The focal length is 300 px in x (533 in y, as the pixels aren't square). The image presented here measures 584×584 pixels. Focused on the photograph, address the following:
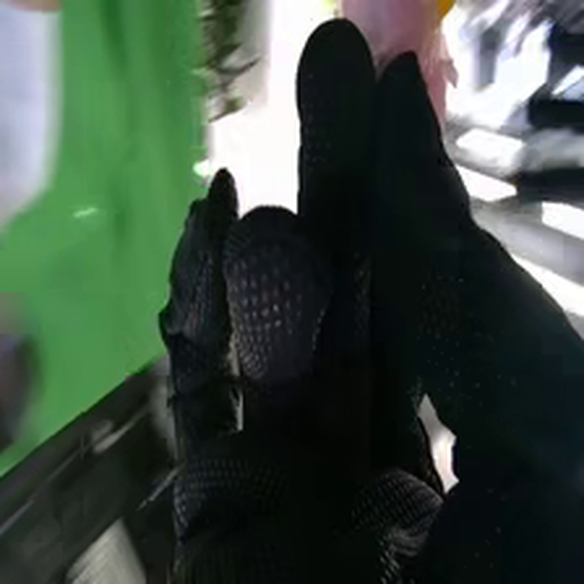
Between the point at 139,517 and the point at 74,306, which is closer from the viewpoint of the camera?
the point at 74,306

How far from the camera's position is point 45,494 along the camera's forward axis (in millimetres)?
2401

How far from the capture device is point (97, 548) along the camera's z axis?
88.51 inches

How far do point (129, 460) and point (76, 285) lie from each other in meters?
1.845

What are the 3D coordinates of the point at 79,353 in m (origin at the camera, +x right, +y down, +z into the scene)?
(-0.926, 0.153, 1.255)

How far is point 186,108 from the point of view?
1223mm

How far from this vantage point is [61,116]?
97.9cm

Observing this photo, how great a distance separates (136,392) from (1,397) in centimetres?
185.6

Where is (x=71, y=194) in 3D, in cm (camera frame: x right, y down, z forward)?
(-81.3, -19.7, 106.3)

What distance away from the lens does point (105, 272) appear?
3.987 ft

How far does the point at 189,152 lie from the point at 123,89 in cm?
28.4

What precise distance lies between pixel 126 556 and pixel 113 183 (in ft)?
6.174

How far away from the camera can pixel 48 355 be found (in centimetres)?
118.7

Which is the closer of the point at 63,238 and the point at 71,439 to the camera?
the point at 63,238

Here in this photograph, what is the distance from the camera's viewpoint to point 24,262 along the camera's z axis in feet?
3.418

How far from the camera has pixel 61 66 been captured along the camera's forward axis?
3.085ft

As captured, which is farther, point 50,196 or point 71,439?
point 71,439
